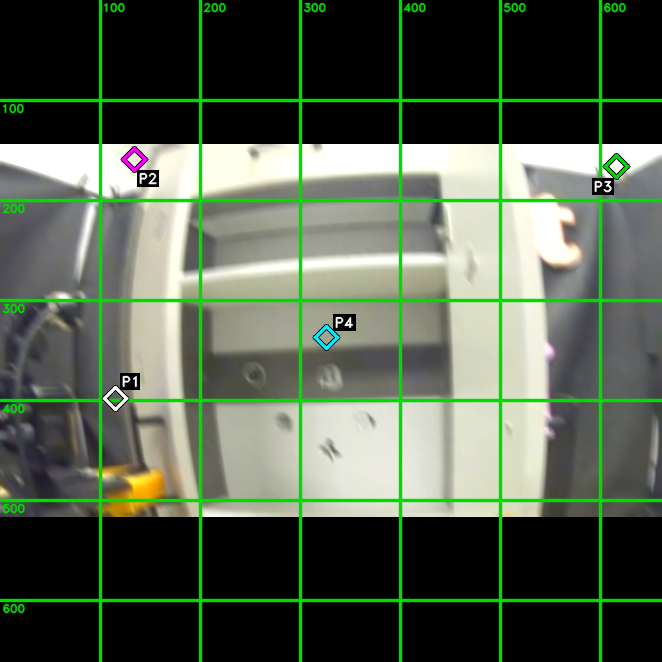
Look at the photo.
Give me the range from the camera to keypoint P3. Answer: 996mm
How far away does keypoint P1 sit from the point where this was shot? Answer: 1025mm
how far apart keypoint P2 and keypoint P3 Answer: 1988mm
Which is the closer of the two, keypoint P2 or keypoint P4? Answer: keypoint P4
